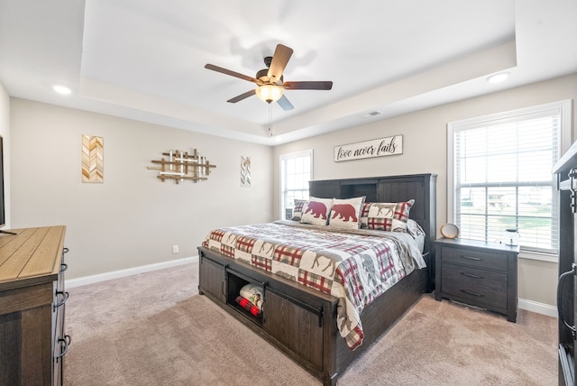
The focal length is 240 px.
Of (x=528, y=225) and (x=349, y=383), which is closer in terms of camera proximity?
(x=349, y=383)

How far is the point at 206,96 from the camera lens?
353cm

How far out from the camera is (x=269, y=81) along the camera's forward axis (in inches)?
92.3

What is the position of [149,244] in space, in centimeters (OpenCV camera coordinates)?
(-225, 84, 393)

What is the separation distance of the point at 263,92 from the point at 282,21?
615 mm

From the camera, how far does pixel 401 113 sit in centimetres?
350

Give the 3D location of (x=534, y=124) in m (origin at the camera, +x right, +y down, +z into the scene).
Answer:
(2.63, -0.73, 2.60)

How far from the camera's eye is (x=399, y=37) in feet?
7.29

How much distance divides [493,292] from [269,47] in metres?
3.31

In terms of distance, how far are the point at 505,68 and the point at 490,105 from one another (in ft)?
2.09

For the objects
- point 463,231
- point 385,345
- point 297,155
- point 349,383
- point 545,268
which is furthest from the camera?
point 297,155

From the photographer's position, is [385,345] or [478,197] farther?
[478,197]

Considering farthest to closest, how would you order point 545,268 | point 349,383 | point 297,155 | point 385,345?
point 297,155, point 545,268, point 385,345, point 349,383

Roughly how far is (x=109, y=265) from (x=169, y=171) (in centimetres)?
165

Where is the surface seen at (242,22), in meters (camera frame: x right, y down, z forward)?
(-0.38, -1.43, 2.04)

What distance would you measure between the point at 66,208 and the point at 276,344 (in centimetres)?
329

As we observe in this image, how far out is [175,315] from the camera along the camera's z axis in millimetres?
2525

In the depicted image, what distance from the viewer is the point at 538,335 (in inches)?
83.7

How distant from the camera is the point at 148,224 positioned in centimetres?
393

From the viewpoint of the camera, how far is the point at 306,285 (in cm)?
184

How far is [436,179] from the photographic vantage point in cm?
327

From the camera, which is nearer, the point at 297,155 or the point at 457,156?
the point at 457,156

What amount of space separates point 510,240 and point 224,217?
14.2ft
